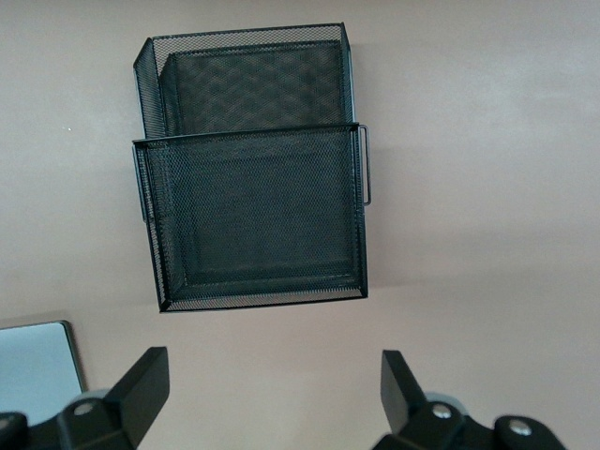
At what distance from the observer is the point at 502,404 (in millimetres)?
614

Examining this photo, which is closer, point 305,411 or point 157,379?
point 157,379

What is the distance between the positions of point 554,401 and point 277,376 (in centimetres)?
47.3

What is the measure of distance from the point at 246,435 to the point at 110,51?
25.57 inches

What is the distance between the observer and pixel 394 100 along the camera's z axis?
0.532 m

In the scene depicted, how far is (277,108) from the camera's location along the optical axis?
20.94 inches

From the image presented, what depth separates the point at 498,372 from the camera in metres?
0.604

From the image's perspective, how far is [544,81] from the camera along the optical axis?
1.734ft

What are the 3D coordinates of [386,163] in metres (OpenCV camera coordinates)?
(0.127, -0.095, 0.547)

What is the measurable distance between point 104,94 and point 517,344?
759 mm

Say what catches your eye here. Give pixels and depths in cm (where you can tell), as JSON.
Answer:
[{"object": "black two-tier wire-mesh basket", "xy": [247, 131]}, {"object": "shut silver laptop", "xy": [34, 367], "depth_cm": 59.4}]

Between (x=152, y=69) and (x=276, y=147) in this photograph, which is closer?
(x=152, y=69)

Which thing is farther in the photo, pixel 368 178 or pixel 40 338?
pixel 40 338

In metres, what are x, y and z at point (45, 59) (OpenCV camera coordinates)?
(-0.372, -0.242, 0.521)

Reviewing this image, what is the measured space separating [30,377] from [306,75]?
660 millimetres

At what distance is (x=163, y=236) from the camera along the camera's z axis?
446 mm

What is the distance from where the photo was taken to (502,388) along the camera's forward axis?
609 mm

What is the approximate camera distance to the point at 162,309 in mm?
428
